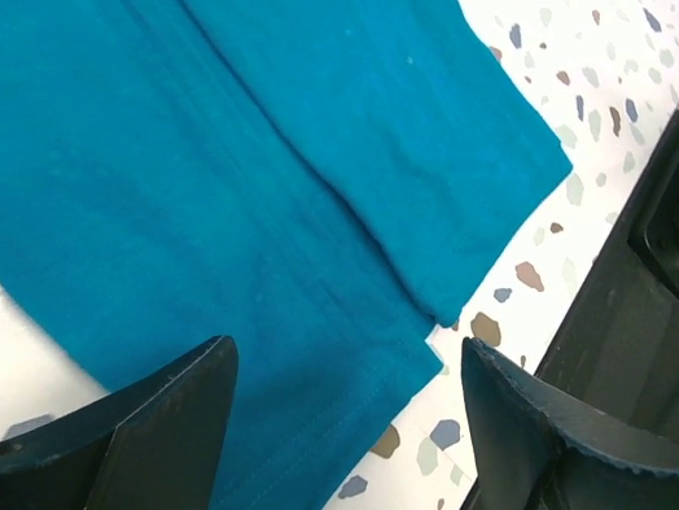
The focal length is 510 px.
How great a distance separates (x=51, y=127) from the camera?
0.16 meters

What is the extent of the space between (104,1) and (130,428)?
0.15 meters

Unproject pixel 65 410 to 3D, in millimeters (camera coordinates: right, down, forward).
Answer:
(-78, 44, 148)

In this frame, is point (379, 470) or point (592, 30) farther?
point (592, 30)

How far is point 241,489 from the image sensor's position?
16.1cm

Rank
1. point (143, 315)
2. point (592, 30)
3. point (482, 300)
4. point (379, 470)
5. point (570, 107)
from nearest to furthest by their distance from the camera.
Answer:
1. point (143, 315)
2. point (379, 470)
3. point (482, 300)
4. point (570, 107)
5. point (592, 30)

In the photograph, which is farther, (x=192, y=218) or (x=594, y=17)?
(x=594, y=17)

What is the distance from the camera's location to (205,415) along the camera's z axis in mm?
122

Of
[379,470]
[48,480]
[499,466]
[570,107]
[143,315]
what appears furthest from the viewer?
[570,107]

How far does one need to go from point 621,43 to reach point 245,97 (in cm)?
27.1

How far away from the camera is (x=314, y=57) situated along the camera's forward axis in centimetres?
20.6

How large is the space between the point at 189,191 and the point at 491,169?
14.1cm

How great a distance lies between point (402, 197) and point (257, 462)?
0.12m

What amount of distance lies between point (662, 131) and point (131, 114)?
33.0cm

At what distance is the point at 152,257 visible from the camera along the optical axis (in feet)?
0.54

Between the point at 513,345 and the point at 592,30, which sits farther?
the point at 592,30

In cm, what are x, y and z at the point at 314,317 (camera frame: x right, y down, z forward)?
(-0.9, 2.3, 18.4)

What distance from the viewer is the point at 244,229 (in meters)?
0.18

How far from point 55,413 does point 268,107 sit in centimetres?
12.2

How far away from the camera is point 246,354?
0.17m

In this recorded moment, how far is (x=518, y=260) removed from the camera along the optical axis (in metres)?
0.24

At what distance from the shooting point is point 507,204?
0.787 feet

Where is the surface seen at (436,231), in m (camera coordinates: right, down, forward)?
(0.042, -0.010, 0.216)
